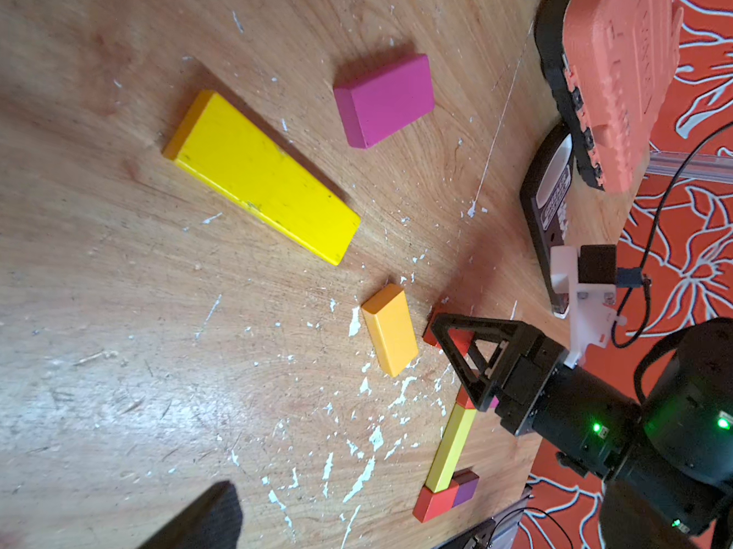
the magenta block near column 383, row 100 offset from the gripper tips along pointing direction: 0.156 m.
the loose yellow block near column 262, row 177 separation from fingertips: 0.135 m.
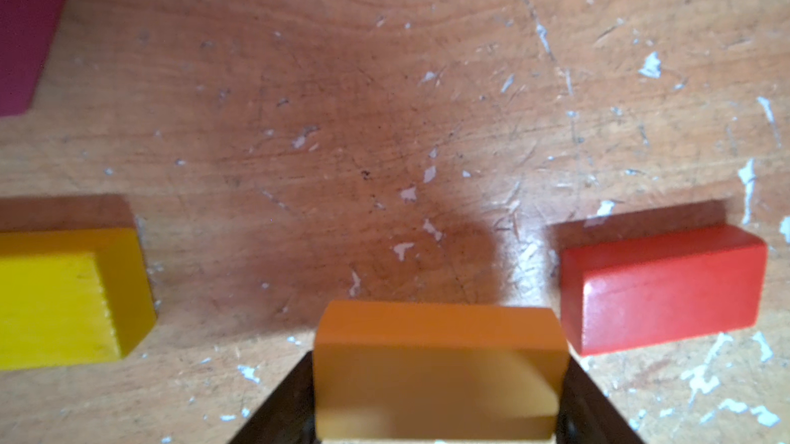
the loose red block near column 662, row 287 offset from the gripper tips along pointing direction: 0.014 m.
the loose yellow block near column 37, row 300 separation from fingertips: 0.099 m.
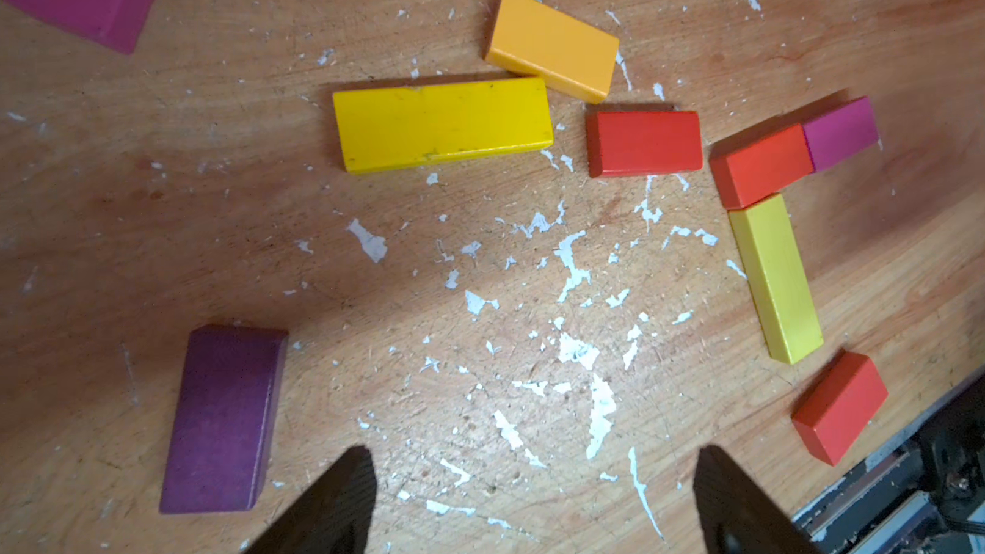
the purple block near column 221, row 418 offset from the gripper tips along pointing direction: 0.041 m.
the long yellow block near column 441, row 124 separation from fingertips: 0.127 m.
